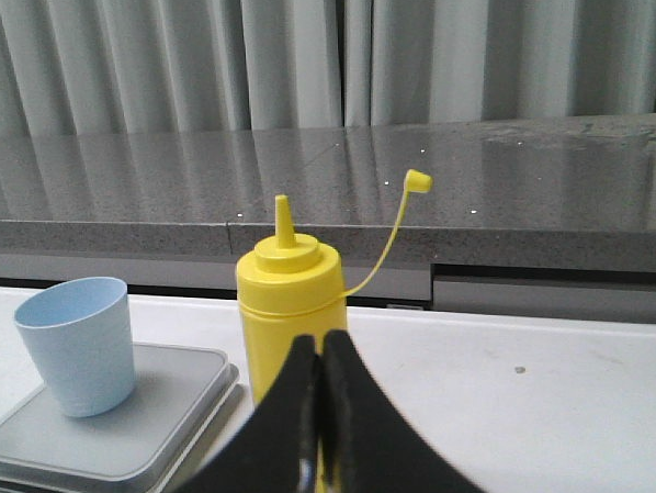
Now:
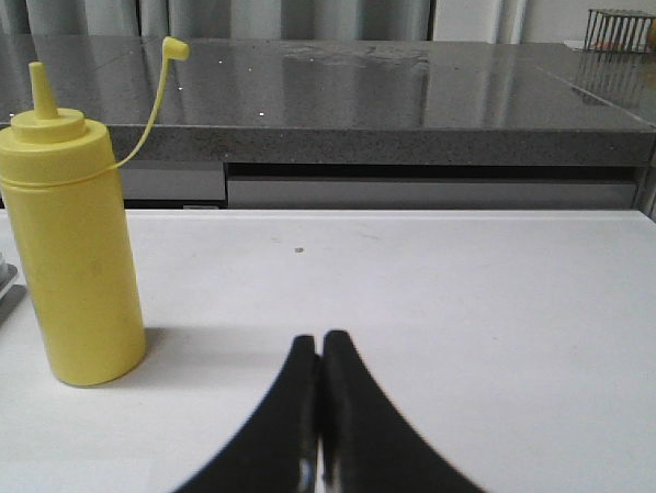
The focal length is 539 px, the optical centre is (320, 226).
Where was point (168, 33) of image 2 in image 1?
[369, 122]
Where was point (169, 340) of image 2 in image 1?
hidden
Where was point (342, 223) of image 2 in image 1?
[571, 338]
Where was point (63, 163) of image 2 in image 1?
[299, 294]
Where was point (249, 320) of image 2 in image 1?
[469, 457]
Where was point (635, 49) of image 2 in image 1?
out of view
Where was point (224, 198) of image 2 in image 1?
[429, 298]
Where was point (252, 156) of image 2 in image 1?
[464, 258]
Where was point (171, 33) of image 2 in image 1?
[371, 122]
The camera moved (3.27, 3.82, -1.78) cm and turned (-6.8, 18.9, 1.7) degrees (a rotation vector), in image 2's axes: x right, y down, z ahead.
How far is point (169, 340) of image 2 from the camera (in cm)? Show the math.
In image 1: hidden, so can't triangulate
Depth by eye ≈ 40.5 cm
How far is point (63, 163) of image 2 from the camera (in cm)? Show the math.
In image 1: (299, 294)
Lens distortion: small
Corrected for the turn = (299, 294) rotated by (6.8, -18.9, -1.7) degrees = (114, 235)
Shift in y = 235 − 163 = 72 px
Pixels from centre = 235 − 226 = 9 px
Depth = (focal length × move down − pixels from centre × move ahead) ÷ shift = (539 × 3.82 − 9 × (-1.78)) ÷ 72 = (2058.98 − (-16.02)) ÷ 72 = 2075 ÷ 72 = 28.8 cm
